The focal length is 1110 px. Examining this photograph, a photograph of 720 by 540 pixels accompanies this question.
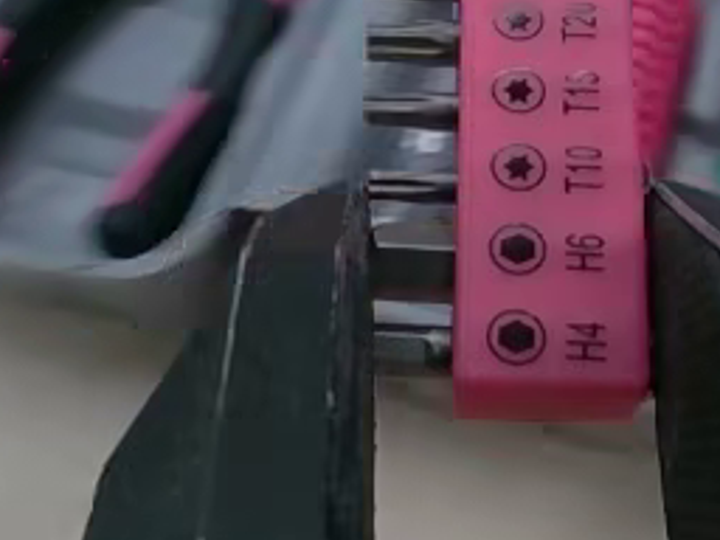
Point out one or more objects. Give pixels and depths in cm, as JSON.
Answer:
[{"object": "pink bit holder", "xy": [552, 172], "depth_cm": 9.2}]

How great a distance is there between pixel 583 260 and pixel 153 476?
0.041m

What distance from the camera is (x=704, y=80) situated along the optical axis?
0.193 meters

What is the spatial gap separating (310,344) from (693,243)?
0.097 ft

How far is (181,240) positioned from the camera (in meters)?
0.179

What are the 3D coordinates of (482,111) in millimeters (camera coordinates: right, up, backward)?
(11, 14, -97)

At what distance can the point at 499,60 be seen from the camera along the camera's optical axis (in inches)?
3.92

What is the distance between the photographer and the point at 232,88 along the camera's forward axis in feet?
0.646

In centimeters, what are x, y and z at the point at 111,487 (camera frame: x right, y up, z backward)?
(-1.4, -1.2, -6.4)

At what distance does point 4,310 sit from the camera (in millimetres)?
202

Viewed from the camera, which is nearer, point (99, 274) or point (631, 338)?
point (631, 338)

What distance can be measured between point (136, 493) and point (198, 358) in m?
0.011

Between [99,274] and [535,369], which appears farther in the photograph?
[99,274]

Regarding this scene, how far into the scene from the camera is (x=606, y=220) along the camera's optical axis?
3.53 inches

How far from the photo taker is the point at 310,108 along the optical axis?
18.7cm

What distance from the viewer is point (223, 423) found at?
65 mm

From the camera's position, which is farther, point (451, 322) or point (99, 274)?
point (99, 274)
